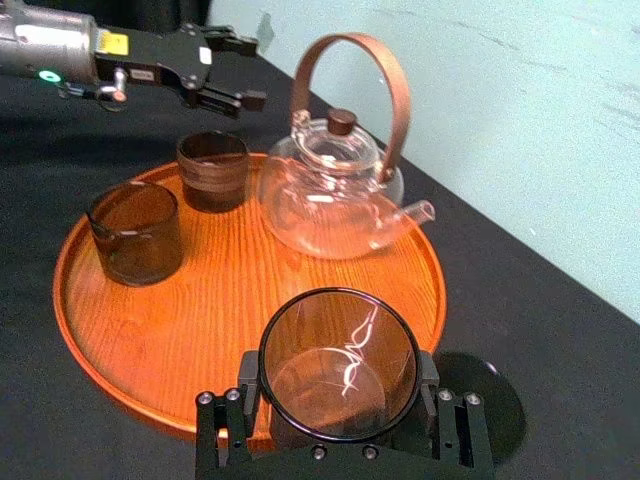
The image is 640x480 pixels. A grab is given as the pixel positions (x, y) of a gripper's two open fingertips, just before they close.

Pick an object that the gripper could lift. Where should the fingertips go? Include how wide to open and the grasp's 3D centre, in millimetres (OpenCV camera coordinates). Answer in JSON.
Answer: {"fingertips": [[169, 173], [258, 173]], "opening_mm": 90, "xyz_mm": [-112, -75, 410]}

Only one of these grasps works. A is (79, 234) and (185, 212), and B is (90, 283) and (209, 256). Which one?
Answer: A

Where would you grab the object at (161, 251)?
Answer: [[79, 244], [193, 225]]

